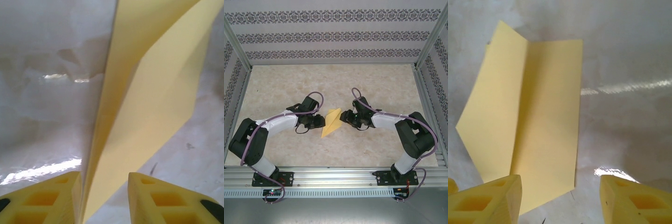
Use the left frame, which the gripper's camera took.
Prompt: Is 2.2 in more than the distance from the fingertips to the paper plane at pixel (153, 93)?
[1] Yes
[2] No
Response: 2

